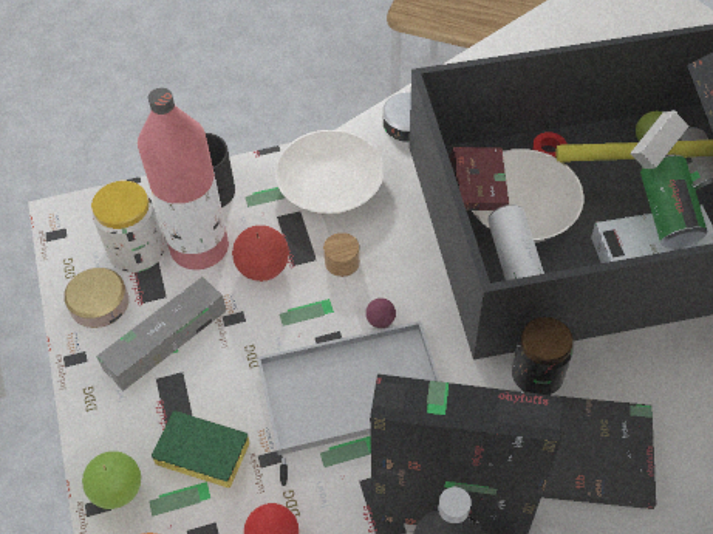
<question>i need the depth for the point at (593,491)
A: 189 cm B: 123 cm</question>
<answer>B: 123 cm</answer>
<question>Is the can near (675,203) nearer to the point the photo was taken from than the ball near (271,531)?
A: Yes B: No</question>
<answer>B: No</answer>
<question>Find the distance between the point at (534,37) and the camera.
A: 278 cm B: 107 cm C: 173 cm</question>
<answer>C: 173 cm</answer>
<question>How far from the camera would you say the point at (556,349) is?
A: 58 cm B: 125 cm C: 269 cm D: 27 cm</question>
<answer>B: 125 cm</answer>
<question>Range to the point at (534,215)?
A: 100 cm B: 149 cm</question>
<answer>B: 149 cm</answer>
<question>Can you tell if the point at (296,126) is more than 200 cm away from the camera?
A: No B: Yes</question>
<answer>B: Yes</answer>
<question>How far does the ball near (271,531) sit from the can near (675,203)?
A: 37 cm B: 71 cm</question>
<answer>B: 71 cm</answer>
